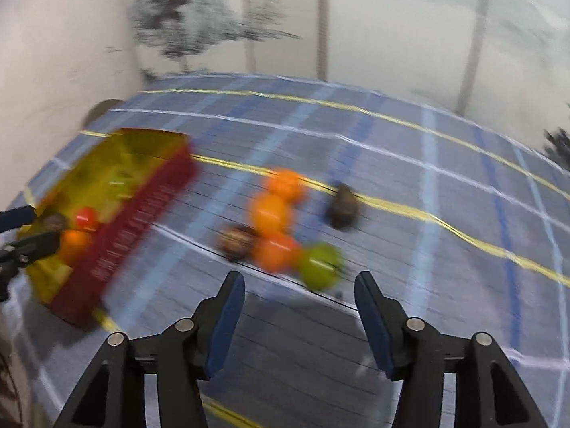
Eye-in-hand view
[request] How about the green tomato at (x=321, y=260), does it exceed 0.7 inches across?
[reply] Yep.
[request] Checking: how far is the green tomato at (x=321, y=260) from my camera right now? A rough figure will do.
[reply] About 6 inches from the camera.
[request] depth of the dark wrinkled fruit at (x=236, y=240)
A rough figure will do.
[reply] Close to 7 inches.
